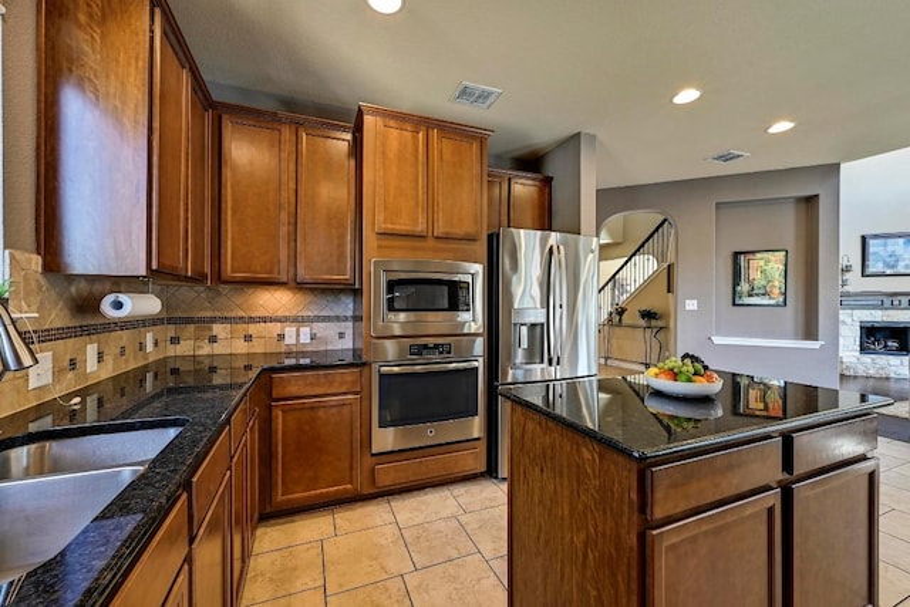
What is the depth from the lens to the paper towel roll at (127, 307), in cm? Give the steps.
Edge pixels: (99, 305), (162, 305)
Real size across the line of sight ≈ 28.3 cm
Size in the image = 162 - 99 = 63 px
Focal length ≈ 400 px
Distance from the camera = focal length × real size / size in the image = 400 × 28.3 / 63 = 179.7 cm
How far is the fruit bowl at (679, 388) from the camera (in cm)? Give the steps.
Edge pixels: (647, 385), (722, 386)
Real size across the line of sight ≈ 29.1 cm
Size in the image = √((722 - 647)² + (386 - 385)²) = 75 px
Distance from the camera = focal length × real size / size in the image = 400 × 29.1 / 75 = 155.2 cm
